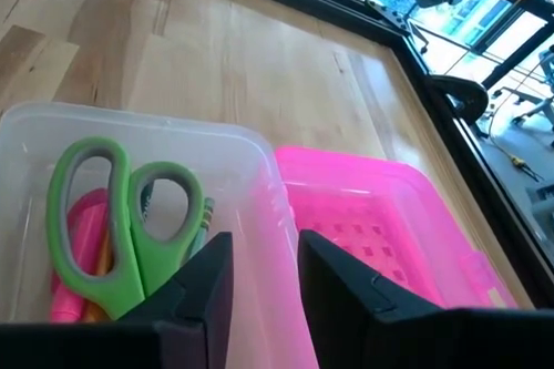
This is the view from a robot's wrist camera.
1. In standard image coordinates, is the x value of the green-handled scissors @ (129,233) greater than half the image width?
no
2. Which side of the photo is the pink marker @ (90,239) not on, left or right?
right
